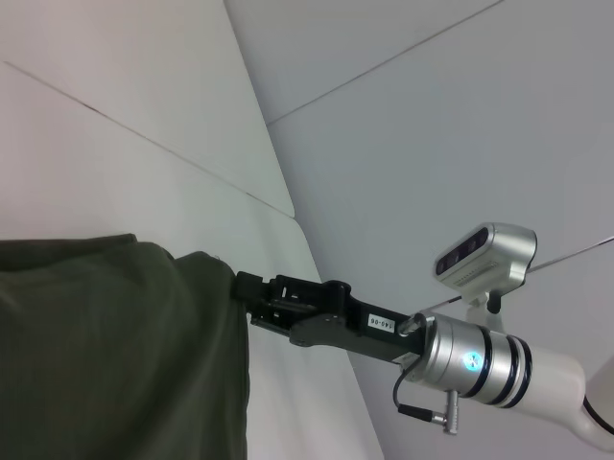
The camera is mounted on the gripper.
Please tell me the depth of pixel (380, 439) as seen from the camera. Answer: about 83.0 cm
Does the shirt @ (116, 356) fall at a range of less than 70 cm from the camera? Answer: yes
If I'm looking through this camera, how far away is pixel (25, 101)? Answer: about 40.0 cm
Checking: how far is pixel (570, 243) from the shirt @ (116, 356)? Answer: about 63.1 cm
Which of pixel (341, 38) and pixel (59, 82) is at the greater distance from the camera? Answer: pixel (341, 38)
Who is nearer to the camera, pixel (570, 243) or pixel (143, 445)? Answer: pixel (143, 445)
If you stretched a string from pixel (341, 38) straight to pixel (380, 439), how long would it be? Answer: about 61.1 cm
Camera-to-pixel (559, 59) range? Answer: about 80.9 cm
